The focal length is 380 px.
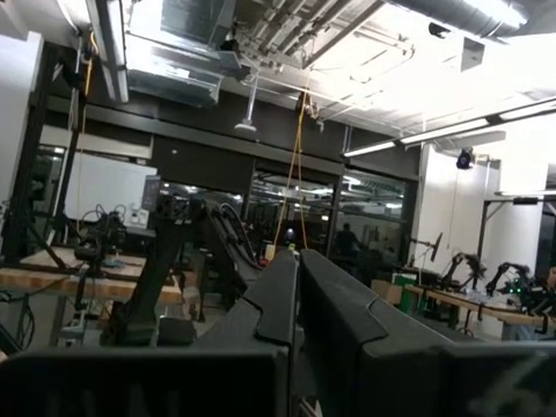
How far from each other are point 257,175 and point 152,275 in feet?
14.048

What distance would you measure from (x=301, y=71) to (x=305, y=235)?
2.184 m

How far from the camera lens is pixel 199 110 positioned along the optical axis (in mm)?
4749

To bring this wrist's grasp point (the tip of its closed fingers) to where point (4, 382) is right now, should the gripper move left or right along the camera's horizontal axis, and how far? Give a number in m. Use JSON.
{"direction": "left", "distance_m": 0.032}

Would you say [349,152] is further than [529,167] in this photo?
Yes

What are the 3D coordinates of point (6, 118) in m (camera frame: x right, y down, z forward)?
(-2.527, -0.834, 3.365)

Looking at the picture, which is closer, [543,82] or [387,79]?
[543,82]

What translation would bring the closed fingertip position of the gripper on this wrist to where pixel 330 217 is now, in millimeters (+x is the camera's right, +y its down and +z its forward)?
(713, 100, 5094)

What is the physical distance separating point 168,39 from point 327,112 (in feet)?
7.407

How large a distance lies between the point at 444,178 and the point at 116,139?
423.5cm

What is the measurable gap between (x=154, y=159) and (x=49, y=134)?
1.231m

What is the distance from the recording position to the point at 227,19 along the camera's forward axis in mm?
2756

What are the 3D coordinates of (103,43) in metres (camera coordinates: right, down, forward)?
(-1.336, -1.264, 2.795)

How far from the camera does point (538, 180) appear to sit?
156.22 inches

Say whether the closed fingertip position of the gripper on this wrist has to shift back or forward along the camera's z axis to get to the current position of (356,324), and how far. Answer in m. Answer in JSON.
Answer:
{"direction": "back", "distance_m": 0.046}

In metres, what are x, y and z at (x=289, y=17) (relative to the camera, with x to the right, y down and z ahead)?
(0.086, -1.533, 2.985)

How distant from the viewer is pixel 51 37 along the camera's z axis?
12.168ft

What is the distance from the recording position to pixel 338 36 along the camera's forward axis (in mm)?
3023

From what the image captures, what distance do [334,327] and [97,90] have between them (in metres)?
4.971

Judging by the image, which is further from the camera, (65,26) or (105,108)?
(105,108)

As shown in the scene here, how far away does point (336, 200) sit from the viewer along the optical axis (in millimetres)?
5235

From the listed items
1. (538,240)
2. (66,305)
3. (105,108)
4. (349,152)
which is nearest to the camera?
(66,305)

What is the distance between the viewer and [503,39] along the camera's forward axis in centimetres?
221.7

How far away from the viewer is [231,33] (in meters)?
3.185

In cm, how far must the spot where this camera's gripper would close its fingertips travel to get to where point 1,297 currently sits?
186.4

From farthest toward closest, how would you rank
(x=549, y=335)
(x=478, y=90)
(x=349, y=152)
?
(x=349, y=152) > (x=478, y=90) > (x=549, y=335)

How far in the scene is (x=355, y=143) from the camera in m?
5.314
